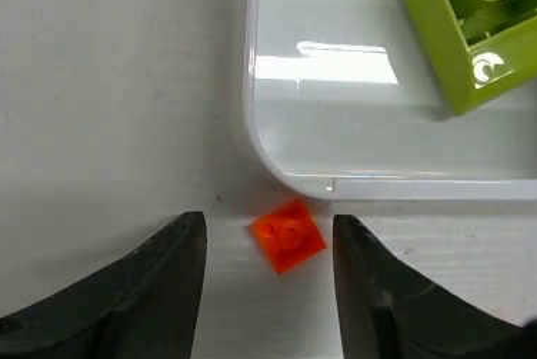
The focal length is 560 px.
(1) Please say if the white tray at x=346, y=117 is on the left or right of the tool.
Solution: Confirmed: right.
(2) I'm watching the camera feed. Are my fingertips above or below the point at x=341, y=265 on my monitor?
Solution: The fingertips appear above the point at x=341, y=265 in the image.
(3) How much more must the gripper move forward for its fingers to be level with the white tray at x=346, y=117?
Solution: 2.8 cm in the pointing direction.
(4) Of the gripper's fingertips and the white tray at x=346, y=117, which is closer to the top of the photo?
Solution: The white tray at x=346, y=117 is nearer the top of the photo than the gripper's fingertips.
